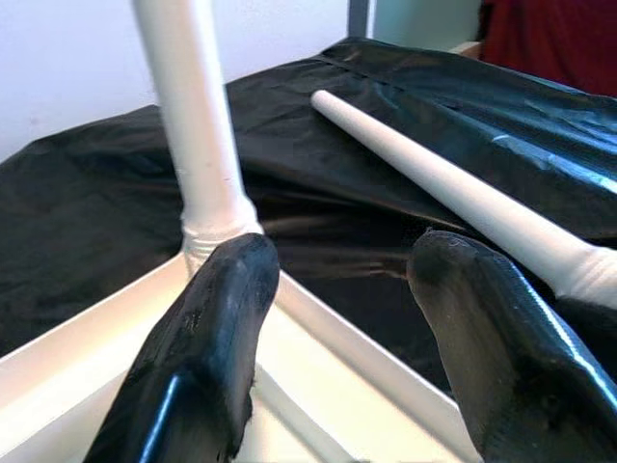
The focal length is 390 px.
Query: Estimate how far from the lens the spot at x=295, y=54 is. Report lengths in centimeters. No need to be exact. Write numbers in words.
Result: sixty-two centimetres
Query: Tell me the distance from the camera to the spot at x=81, y=141. Report lengths in centimeters. No need to be exact. Write numbers in words.
Result: thirty-six centimetres
Query: How far away does the spot at x=282, y=232 sit from the point where this was shot in centimeters? No need to be exact. Write numbers in words.
Result: thirty centimetres
Query: Which would the camera see as farther away: the spot at x=27, y=176 or the spot at x=262, y=113?
Result: the spot at x=262, y=113
Query: What margin of depth does the spot at x=574, y=32 have over the spot at x=403, y=144 in centimeters? No need to be exact. Write numbers in words.
Result: fifty-two centimetres
Query: From the spot at x=574, y=32, how far is the spot at x=282, y=232 in centimeters? No need to be exact. Write numbers in words.
Result: ninety-five centimetres
Query: Measure how far the spot at x=27, y=176 and the spot at x=295, y=54 are from each other. Report lengths in centimeters. No need to be exact. Write numbers in words.
Result: forty-three centimetres
